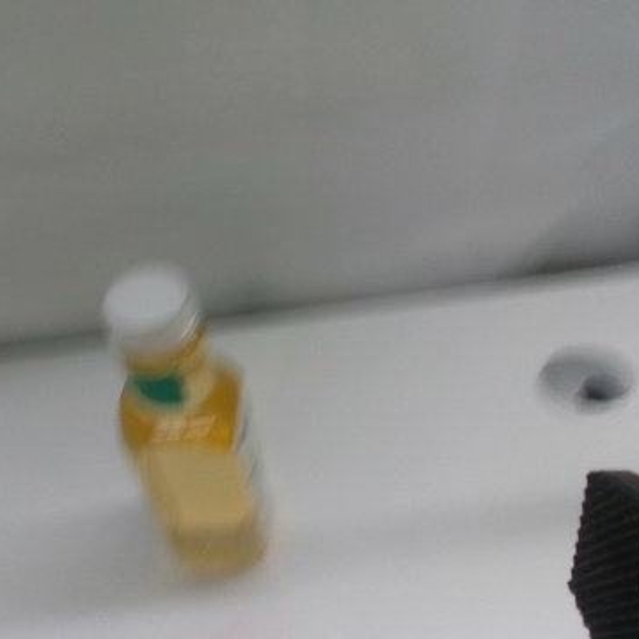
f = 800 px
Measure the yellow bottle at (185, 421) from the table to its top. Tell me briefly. As it sits, the yellow bottle at (185, 421) is 20.5 centimetres tall.
